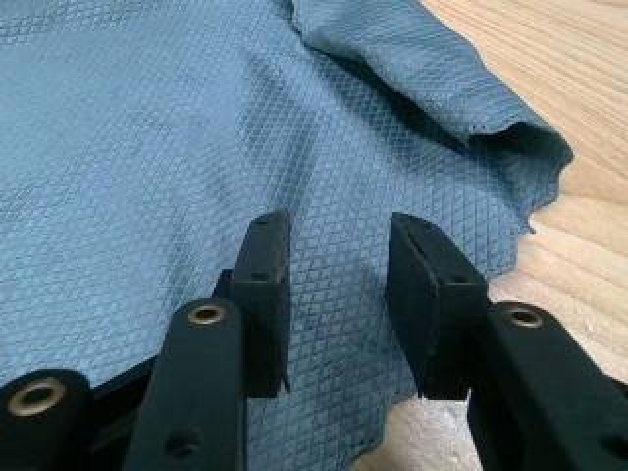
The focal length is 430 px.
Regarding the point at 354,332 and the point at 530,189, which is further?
the point at 530,189

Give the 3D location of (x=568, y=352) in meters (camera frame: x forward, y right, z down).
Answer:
(0.060, 0.036, 0.016)

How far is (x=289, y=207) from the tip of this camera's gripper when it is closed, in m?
0.02

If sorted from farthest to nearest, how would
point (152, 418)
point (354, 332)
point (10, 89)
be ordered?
point (10, 89)
point (354, 332)
point (152, 418)

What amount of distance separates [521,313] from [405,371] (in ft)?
0.10

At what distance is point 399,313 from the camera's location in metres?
0.09

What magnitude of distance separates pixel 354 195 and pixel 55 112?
4.08 inches

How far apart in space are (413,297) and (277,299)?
0.086ft

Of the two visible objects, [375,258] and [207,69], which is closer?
[375,258]

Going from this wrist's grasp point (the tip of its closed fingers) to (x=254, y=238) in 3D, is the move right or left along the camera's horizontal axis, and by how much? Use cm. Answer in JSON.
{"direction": "left", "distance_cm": 1.8}

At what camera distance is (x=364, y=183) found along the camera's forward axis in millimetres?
125

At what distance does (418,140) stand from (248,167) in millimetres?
54

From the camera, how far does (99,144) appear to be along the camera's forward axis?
0.13 meters

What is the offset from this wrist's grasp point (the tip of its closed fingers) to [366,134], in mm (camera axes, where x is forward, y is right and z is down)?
(25, 10, -39)

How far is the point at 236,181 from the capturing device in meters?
0.13

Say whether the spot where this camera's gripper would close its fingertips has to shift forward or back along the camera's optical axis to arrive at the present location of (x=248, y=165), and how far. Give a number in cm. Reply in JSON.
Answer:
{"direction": "forward", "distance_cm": 1.8}

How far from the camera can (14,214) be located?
119 mm

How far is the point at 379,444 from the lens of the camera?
0.305ft

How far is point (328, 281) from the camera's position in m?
0.10

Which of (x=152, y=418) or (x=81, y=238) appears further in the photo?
(x=81, y=238)

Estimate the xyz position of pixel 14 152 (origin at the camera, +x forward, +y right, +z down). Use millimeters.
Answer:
(130, -94, -26)

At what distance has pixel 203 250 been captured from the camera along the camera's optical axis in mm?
115

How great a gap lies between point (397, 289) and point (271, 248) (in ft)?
0.09

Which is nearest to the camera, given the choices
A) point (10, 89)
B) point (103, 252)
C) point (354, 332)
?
point (354, 332)

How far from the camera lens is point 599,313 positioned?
4.36 inches

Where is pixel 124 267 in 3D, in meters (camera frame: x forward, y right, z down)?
(0.112, -0.050, 0.009)

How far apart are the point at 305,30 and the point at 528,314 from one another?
13.4cm
